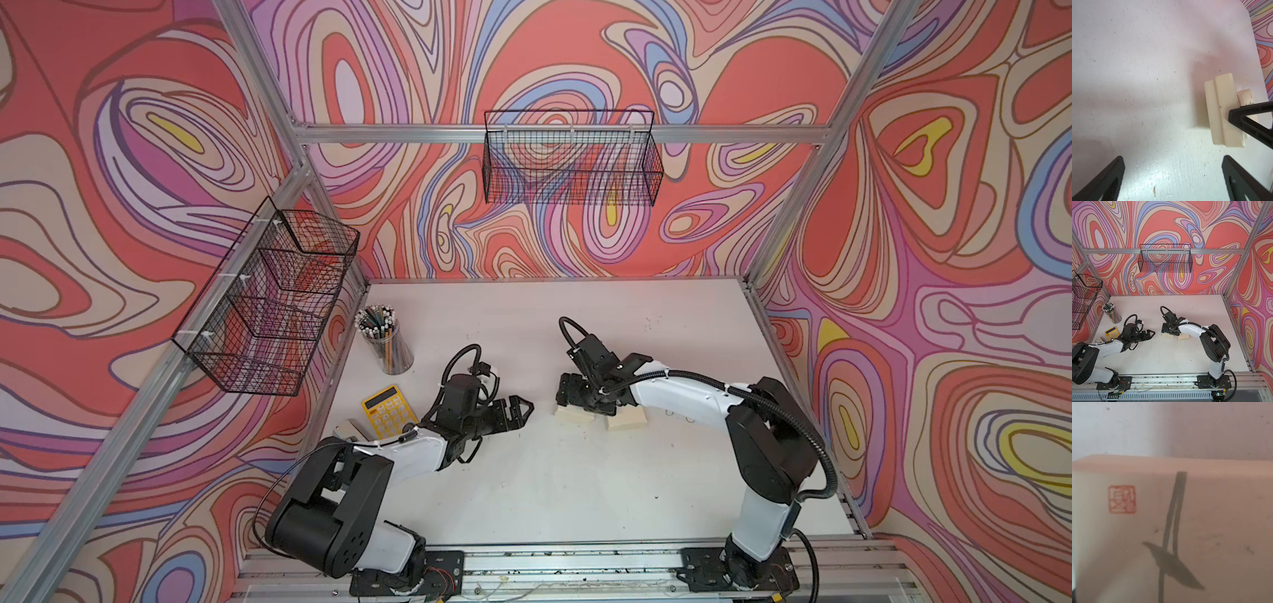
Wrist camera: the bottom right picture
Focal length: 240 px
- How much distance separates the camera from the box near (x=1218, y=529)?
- around 0.087m
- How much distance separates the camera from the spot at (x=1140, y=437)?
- around 0.143m
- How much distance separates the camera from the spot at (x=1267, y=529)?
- around 0.085m
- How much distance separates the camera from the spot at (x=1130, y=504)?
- around 0.087m
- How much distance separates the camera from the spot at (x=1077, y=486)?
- around 0.086m
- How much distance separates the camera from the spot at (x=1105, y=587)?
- around 0.096m
